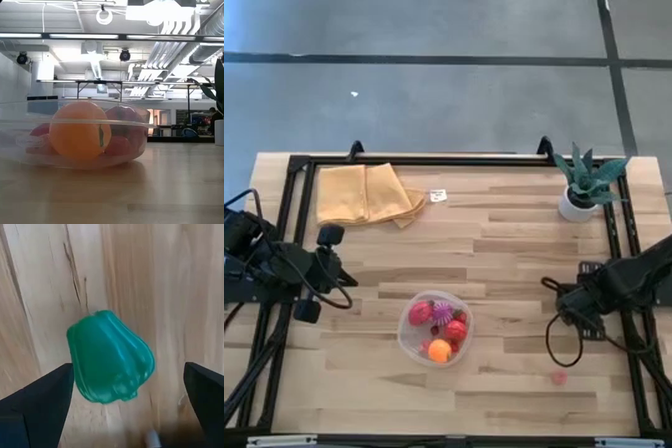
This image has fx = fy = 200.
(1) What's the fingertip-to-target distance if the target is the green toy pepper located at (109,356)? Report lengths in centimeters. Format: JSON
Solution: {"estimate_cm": 1.4}
